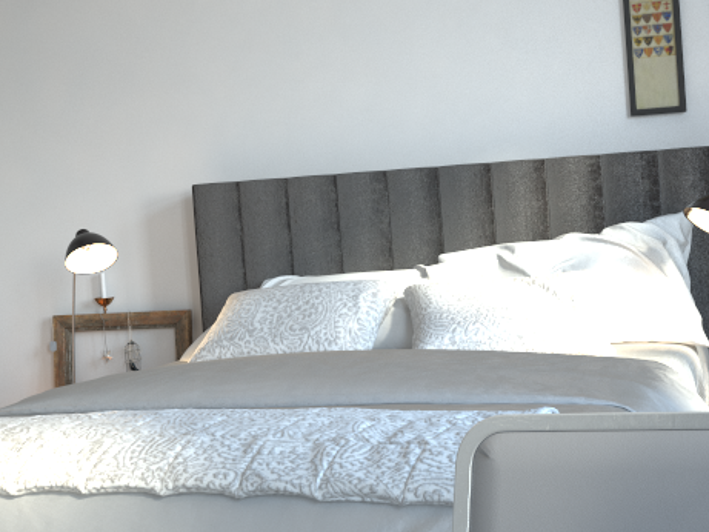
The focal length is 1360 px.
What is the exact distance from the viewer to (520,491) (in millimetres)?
1165

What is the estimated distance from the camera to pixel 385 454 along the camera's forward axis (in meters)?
2.17

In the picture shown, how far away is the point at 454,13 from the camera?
4.24 m

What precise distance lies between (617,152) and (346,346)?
1.04 meters

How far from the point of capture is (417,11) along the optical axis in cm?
429

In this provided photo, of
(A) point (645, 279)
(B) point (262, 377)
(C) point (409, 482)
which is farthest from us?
(A) point (645, 279)

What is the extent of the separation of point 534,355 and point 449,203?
108 centimetres

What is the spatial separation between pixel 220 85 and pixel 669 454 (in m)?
3.59

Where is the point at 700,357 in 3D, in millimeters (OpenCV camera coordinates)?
(928, 246, 3623)

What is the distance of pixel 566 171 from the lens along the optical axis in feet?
13.1

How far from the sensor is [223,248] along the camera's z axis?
4.42 metres

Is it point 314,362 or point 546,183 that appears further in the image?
point 546,183

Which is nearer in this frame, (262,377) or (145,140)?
(262,377)

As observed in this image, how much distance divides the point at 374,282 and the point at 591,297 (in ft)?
1.94

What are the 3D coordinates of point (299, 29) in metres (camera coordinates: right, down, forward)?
(-0.18, -0.77, 4.44)

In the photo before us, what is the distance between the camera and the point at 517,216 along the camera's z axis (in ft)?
13.3

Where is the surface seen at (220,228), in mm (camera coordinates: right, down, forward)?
(-428, -122, 4416)

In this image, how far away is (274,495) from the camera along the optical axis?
2.19m

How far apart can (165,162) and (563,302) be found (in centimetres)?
170

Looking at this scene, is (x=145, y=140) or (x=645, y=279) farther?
(x=145, y=140)

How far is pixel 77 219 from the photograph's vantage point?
15.7ft

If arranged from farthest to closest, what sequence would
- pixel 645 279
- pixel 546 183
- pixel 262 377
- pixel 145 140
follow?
1. pixel 145 140
2. pixel 546 183
3. pixel 645 279
4. pixel 262 377

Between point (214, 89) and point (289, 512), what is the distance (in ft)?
8.61
